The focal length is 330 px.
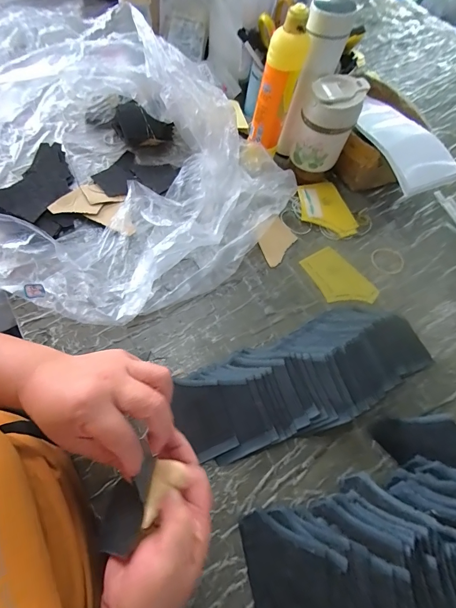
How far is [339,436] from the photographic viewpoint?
425mm

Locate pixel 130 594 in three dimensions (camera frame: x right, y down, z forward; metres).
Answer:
(-0.070, 0.197, 0.238)

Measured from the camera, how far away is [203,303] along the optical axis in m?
0.473

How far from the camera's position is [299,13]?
0.411m

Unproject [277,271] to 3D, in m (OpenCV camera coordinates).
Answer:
(0.070, -0.052, 0.518)

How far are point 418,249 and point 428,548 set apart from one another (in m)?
0.402

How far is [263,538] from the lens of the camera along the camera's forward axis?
1.170ft

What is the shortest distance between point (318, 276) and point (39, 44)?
59.9 centimetres

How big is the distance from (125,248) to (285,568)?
0.406 meters

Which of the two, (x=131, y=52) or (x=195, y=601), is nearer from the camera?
(x=195, y=601)

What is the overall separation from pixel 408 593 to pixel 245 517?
0.143 m

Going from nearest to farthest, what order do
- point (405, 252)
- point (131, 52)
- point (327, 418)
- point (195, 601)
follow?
point (195, 601) < point (327, 418) < point (131, 52) < point (405, 252)

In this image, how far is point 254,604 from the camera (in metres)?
0.340

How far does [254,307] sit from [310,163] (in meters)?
0.265

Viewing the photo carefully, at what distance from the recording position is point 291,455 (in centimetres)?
40.7

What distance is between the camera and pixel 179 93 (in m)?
0.408

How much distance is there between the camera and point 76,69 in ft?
1.453

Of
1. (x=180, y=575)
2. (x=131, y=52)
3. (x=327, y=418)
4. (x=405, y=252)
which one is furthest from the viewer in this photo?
(x=405, y=252)

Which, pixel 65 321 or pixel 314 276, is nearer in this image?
pixel 65 321

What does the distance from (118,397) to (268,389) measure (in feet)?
0.691

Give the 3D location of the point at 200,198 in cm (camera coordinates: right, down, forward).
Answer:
(-4.3, -15.4, 46.7)

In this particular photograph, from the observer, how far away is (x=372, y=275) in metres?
0.539

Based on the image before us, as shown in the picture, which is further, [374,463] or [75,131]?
[75,131]
